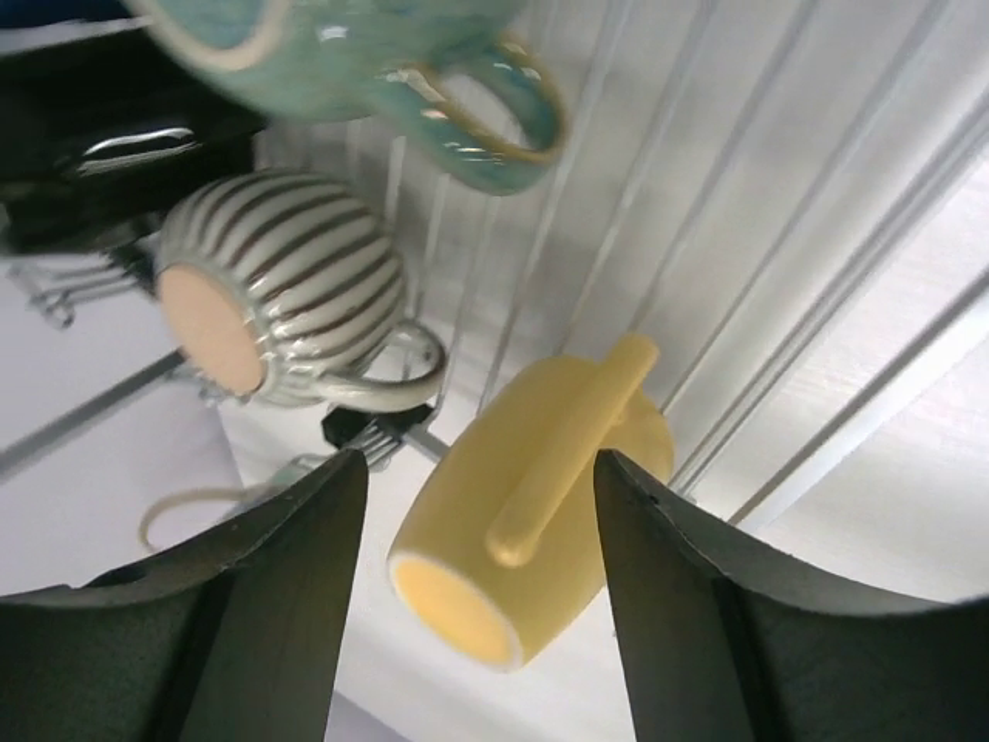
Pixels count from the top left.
Told to pick the object farther right in the photo, which should the robot choose: the yellow mug seen at (496, 563) or the cream mug seen at (280, 271)? Return JSON.
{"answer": "the yellow mug"}

Suppose the yellow mug seen at (496, 563) and the cream mug seen at (280, 271) swapped spots. In the image, which side of the cream mug seen at (280, 271) would the yellow mug seen at (496, 563) then be on: left or right? Return JSON.
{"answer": "left"}

If the cream mug seen at (280, 271) were perfectly sharp in this shot, would any blur on the teal-green mug seen at (311, 61) come from it being behind the focus or in front of the focus? Return JSON.
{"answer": "in front of the focus"}

If you stood in front of the camera looking at it, would the teal-green mug seen at (311, 61) be on your right? Return JSON.
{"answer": "yes"}

Pulled directly away from the camera, would the teal-green mug seen at (311, 61) lead the way ahead of the cream mug seen at (280, 271)? Return JSON.
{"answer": "no"}

With y pointing up, when moving the mouse from the yellow mug seen at (496, 563) to the cream mug seen at (280, 271), is the vertical offset positive or negative? Return JSON.
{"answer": "positive"}

